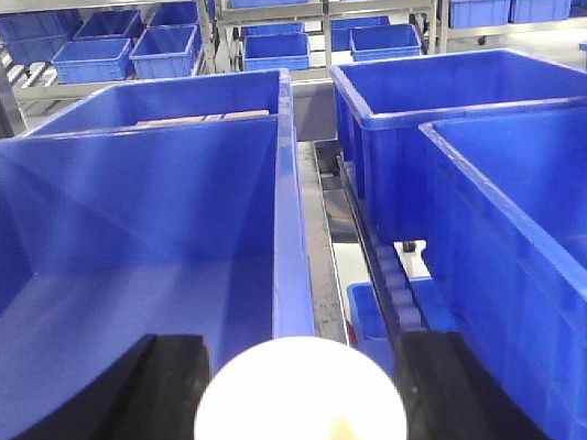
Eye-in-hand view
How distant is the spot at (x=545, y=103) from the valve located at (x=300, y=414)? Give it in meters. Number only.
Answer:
0.609
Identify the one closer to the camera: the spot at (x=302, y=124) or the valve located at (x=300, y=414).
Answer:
valve located at (x=300, y=414)
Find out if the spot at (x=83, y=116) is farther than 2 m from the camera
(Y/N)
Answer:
N
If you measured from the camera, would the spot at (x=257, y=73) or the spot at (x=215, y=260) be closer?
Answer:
spot at (x=215, y=260)
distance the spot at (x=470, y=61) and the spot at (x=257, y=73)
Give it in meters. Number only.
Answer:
0.408
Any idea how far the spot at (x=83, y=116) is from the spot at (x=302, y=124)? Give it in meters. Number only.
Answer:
0.467
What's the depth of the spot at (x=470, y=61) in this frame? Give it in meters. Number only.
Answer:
1.033
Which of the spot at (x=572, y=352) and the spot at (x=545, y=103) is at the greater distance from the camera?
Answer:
spot at (x=545, y=103)
